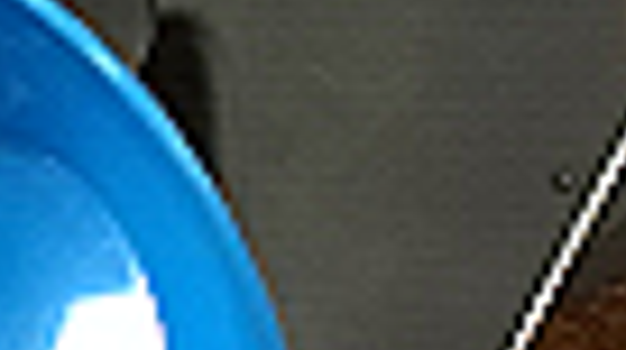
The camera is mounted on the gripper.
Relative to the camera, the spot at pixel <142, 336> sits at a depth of sixteen centimetres.
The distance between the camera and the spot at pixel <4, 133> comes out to sixteen centimetres.
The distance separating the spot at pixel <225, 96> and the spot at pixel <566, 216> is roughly sixteen centimetres.
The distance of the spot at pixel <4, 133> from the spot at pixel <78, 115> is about three centimetres.
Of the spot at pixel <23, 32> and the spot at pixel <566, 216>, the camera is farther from the spot at pixel <566, 216>.
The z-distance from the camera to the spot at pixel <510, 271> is forty centimetres.
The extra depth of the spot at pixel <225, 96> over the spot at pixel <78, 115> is twenty-nine centimetres.
